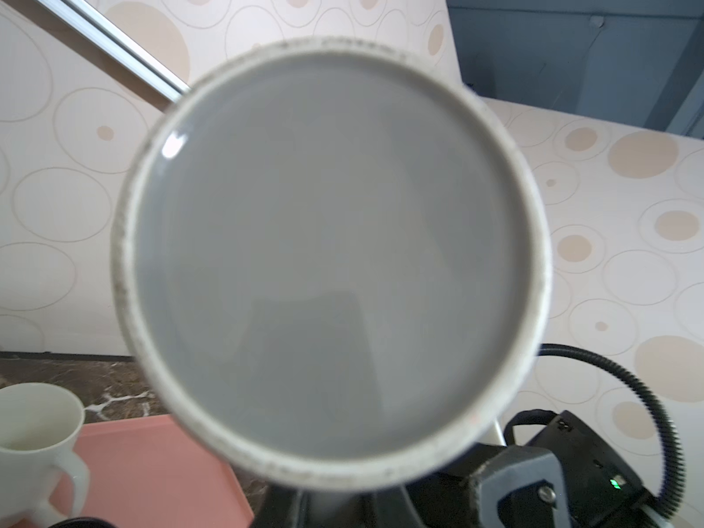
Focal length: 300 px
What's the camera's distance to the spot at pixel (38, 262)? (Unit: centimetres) 39 centimetres.
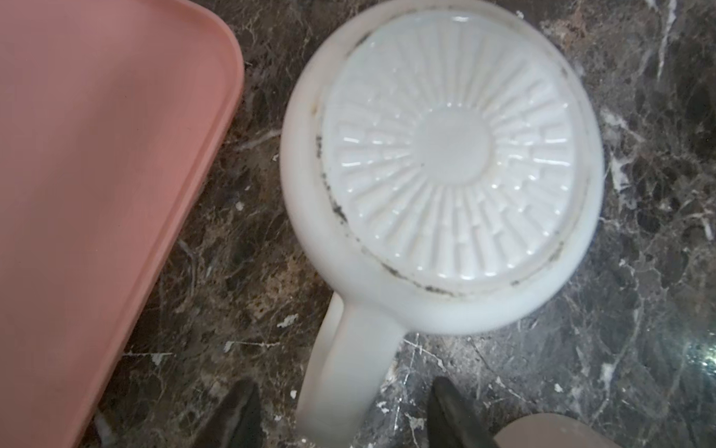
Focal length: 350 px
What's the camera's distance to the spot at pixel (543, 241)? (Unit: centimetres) 9 centimetres.
